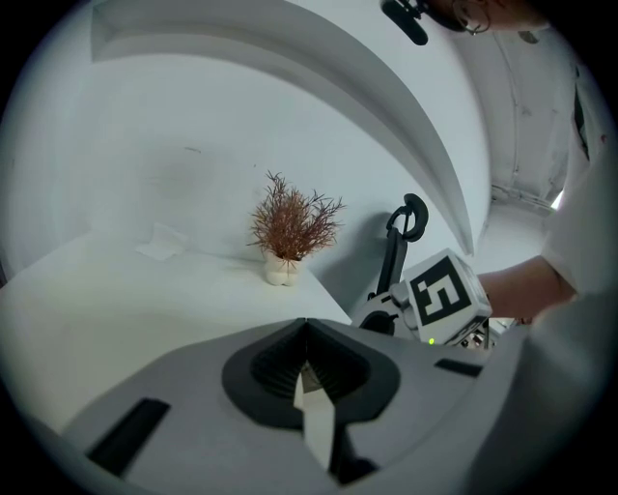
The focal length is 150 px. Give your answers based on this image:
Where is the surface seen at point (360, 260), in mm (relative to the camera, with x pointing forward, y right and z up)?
(670, 244, -64)

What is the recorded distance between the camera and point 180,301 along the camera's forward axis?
0.202m

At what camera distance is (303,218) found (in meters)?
0.349

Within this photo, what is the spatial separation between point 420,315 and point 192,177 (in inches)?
19.92

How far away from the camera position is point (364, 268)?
705mm

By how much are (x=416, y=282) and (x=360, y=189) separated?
47.5cm

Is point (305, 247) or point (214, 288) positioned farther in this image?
point (305, 247)

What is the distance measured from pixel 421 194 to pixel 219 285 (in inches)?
40.91

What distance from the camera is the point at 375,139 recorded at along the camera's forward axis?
1.511 ft

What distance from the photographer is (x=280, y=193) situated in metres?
0.353

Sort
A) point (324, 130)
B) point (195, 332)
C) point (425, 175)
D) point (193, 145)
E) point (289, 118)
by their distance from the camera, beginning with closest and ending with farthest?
point (195, 332)
point (193, 145)
point (289, 118)
point (324, 130)
point (425, 175)

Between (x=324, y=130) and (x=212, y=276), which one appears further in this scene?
(x=324, y=130)

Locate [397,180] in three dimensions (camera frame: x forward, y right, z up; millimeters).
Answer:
(584, 409, 312)

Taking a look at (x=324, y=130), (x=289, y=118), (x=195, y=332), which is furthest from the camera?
(x=324, y=130)

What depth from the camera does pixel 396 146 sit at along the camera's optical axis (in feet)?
1.681

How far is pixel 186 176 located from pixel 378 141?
65.5 centimetres

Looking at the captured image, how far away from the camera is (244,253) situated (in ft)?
1.408

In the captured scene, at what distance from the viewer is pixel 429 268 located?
0.123 meters

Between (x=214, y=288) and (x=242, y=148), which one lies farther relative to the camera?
(x=242, y=148)

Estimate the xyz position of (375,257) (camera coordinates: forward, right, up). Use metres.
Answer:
(0.711, 0.338, -0.054)

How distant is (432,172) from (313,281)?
0.958 metres

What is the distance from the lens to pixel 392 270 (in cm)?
37.1

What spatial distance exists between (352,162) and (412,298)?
1.609 ft
